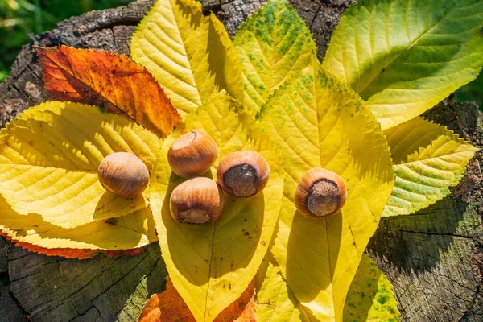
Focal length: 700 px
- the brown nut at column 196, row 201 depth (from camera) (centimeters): 24
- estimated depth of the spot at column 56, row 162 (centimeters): 26
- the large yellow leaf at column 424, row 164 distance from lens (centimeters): 26
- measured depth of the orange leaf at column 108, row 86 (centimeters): 26
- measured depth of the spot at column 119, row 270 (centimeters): 27
